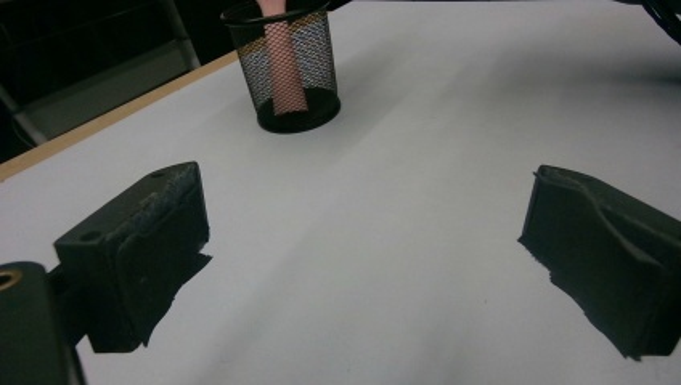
Given pixel 23,156 and pixel 328,191, the farther one from the lens is pixel 23,156.
The 3D distance between pixel 428,109 and pixel 328,191 comes to 14 cm.
Relative to the camera, pixel 40,249 sits at a depth of 24 cm.
Comparing how far pixel 23,259 and pixel 583,225 are from the camera, the nearer is pixel 583,225.
The straight-line distance between pixel 23,259 and pixel 23,156 is 24 cm.
Measured point to point, pixel 350,268 and pixel 583,225 are 13 cm apart.
